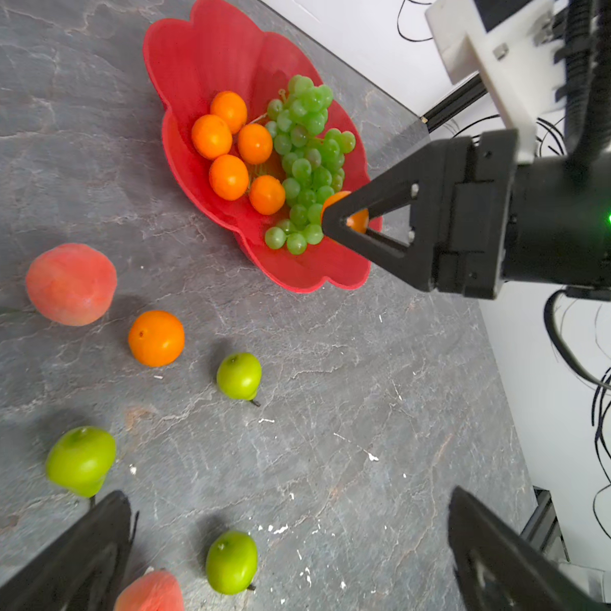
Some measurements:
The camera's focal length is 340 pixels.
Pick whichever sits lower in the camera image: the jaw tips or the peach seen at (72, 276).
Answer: The jaw tips
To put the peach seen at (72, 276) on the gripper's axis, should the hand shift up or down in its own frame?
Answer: up
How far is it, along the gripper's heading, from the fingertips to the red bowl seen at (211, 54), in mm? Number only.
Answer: 294
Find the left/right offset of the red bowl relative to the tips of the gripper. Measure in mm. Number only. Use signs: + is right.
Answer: -65
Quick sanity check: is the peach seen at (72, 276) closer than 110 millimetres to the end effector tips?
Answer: No
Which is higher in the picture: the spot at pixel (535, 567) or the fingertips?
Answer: The fingertips
